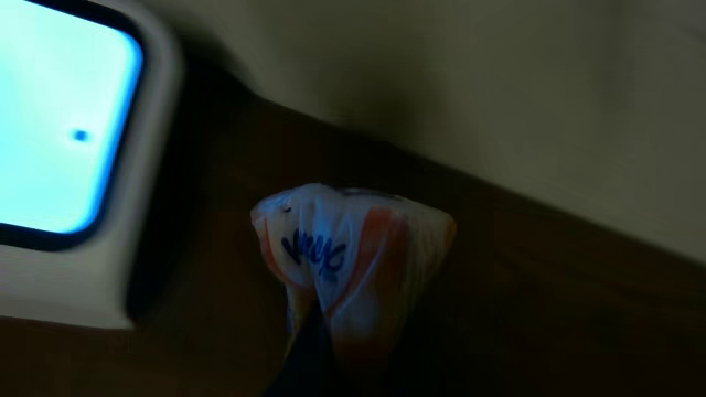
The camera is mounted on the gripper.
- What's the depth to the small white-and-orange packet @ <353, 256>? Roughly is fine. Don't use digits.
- three inches
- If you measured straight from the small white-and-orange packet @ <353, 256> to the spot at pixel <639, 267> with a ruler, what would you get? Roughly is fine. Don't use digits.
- thirteen inches
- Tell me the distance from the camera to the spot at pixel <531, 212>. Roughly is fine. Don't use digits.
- eleven inches
